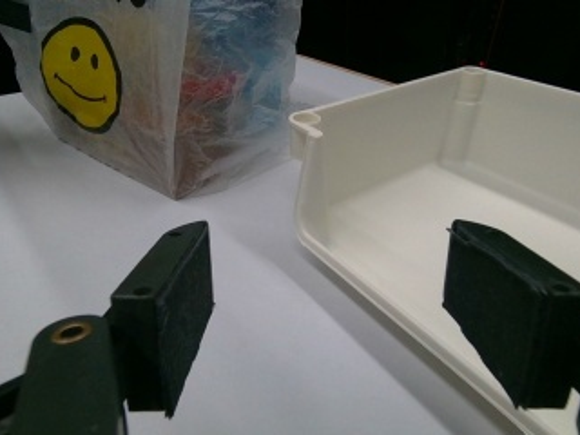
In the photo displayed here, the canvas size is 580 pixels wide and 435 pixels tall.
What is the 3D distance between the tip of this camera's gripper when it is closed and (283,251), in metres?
0.153

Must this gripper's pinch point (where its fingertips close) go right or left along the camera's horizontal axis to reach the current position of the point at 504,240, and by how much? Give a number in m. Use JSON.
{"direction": "right", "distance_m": 0.037}

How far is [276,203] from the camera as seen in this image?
0.309 metres

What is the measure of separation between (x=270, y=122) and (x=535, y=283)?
29.4 cm

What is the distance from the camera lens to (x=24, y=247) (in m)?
0.267

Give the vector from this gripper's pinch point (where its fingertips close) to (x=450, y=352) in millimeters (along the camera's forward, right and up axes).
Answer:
(60, 60, -53)

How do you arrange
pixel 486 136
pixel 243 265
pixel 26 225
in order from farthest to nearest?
pixel 486 136 → pixel 26 225 → pixel 243 265

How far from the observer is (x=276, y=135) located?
35.4 centimetres

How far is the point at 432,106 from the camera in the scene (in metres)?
0.311

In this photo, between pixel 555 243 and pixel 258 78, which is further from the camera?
pixel 258 78

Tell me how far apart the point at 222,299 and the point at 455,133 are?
0.245 metres

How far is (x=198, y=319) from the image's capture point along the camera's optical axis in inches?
3.43

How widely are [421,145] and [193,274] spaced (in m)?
0.285

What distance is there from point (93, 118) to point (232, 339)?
0.790 feet

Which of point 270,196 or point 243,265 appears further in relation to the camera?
point 270,196

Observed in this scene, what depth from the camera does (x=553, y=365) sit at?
2.75 inches

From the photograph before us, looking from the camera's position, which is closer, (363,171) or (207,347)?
(207,347)

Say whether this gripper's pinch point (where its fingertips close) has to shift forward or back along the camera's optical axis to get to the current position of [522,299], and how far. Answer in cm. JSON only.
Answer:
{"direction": "back", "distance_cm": 4.1}

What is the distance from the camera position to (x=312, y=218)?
24.1 centimetres

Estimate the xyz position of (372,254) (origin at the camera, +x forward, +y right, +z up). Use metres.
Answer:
(0.255, 0.053, -0.024)

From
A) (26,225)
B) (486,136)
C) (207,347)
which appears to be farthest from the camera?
(486,136)

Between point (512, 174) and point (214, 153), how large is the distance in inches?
9.51

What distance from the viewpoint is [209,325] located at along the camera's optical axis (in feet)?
0.704

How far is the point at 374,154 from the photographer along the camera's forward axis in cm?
29.6

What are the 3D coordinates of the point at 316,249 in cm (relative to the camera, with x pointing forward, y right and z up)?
(23.0, 1.5, -1.9)

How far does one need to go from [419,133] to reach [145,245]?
0.226 metres

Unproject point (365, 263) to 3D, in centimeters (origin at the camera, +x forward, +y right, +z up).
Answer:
(24.7, 4.7, -2.9)
